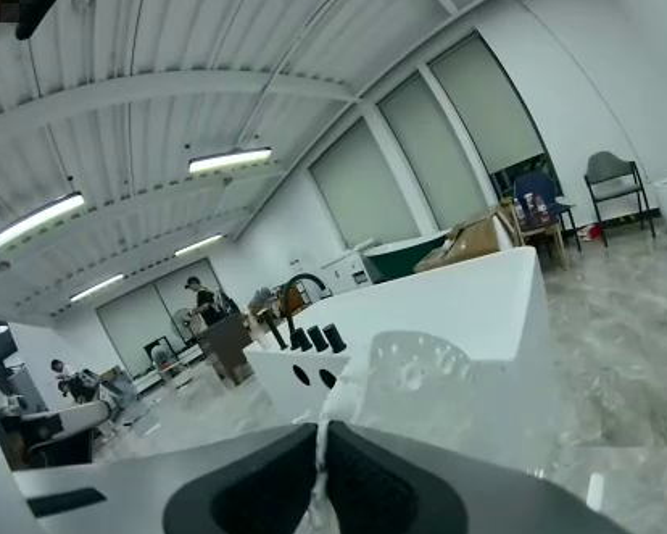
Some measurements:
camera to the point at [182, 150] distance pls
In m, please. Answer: That's 2.797 meters.
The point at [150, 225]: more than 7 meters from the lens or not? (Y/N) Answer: N.
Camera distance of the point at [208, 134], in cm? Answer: The point at [208, 134] sits about 281.6 centimeters away.
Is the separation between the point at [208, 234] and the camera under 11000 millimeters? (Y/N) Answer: Y.
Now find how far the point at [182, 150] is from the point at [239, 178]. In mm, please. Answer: Approximately 1262 millimeters.
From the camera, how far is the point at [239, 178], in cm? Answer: Around 401.6 centimeters.
